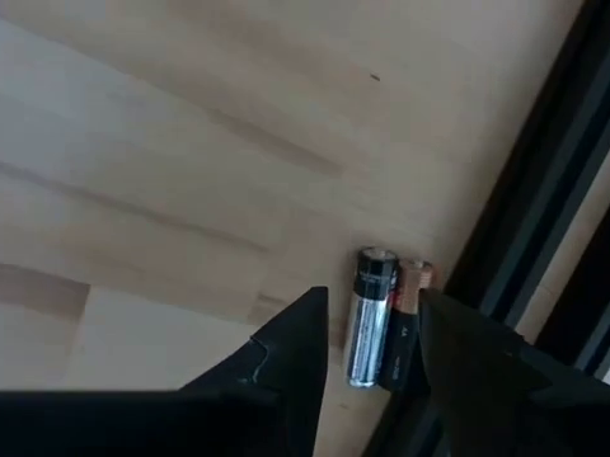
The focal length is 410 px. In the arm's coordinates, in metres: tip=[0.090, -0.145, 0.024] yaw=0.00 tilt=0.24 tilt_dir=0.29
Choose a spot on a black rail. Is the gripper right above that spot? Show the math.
Black rail: at (583, 191)
Where the gripper would land: (336, 254)
Offset right in the image ≈ 0.085 m
Offset up in the image ≈ 0.022 m
Image right, in the arm's axes = (cos(yaw), sin(yaw)) = (cos(0.00), sin(0.00)) = (1.000, 0.000)
Image up, in the arm's axes = (-sin(yaw), cos(yaw)) = (0.000, 1.000)
Move = offset right × image right + offset up × image up = 0.085 × (1.000, 0.000) + 0.022 × (0.000, 1.000) = (0.085, 0.022) m
New position = tip + move = (0.090, -0.145) + (0.085, 0.022) = (0.175, -0.123) m
Distance to move = √(0.085² + 0.022²) = 0.088 m
Lined up (within 0.02 m)? 0.088 ≥ 0.02, so no
